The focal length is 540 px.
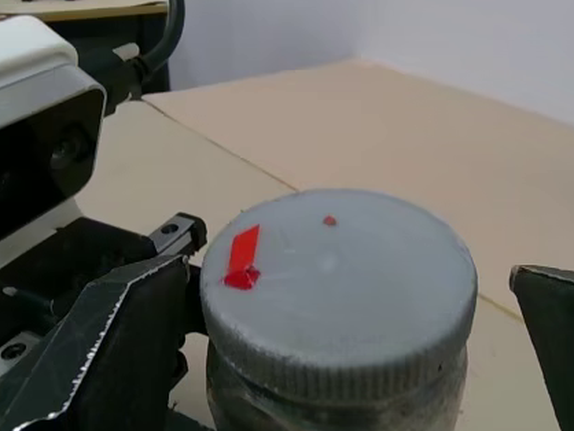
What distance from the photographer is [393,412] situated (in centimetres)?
9.4

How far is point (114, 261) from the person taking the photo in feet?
0.530

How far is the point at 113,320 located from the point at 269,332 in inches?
1.04

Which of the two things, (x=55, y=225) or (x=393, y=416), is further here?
(x=55, y=225)

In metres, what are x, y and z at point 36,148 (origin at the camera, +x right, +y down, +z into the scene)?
(-0.061, -0.016, 0.134)

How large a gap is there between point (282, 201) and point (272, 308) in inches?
1.26

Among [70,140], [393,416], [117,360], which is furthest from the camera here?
[70,140]

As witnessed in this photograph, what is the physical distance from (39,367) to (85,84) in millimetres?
92

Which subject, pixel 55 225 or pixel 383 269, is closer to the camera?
pixel 383 269

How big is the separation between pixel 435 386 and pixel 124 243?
10.8 centimetres

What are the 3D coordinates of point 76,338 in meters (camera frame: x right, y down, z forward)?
(-0.026, 0.015, 0.067)

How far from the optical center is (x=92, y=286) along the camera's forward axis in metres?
0.078

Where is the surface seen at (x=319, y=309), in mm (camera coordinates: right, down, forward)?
(5, 16, 90)

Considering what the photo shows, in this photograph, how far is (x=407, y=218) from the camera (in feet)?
0.360

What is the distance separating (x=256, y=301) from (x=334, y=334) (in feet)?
0.051

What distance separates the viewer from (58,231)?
0.170m

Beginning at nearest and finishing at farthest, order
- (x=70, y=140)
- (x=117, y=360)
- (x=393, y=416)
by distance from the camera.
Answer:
1. (x=117, y=360)
2. (x=393, y=416)
3. (x=70, y=140)

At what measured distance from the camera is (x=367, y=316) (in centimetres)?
8.9

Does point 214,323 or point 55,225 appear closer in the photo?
point 214,323

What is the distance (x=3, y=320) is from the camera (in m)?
0.149

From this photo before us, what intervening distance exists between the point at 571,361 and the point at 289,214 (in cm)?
5.8

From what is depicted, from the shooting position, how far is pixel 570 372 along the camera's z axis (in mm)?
82

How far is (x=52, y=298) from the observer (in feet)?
0.475
